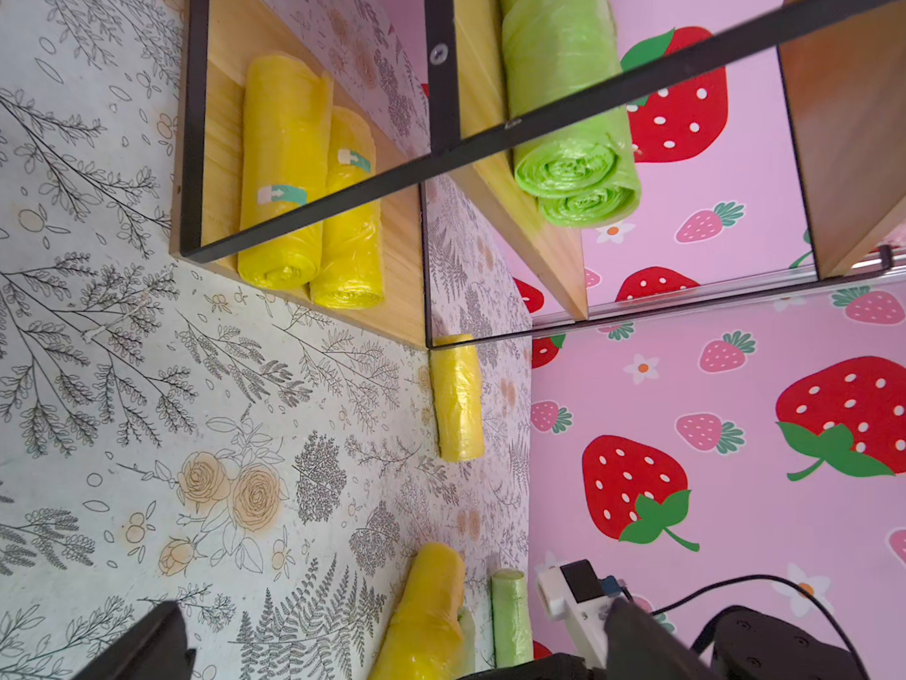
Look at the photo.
1. How far forward of the tool tip is the yellow plastic roll at <288, 97>, along the tool axis? Tell me briefly.
24.3 centimetres more.
2. Along the approach axis only, how far from the fingertips to the green roll at <560, 48>? Tell me briefly.
Looks like 17.1 centimetres.
3. how far the teal sticker at <271, 194> from gripper fingers
Tell me briefly.
Looks like 22.4 centimetres.
4. Which direction along the image's vertical axis must the gripper shift to point at the yellow plastic roll at <288, 97>? Tell me briefly.
Up, as the camera sees it.
5. The yellow plastic roll at <288, 97> is on the left or the right of the end effector? Tell me briefly.
Going by the photo, left.
6. Should the jaws be shifted right to match up with the green roll at <560, 48>? Write 1 for yes and 0 for no.
1
7. Give the up/down error between the gripper's forward axis and the green roll at <560, 48>, measured in the wrist camera view. Answer in a sentence.
The green roll at <560, 48> is 12.0 centimetres up.
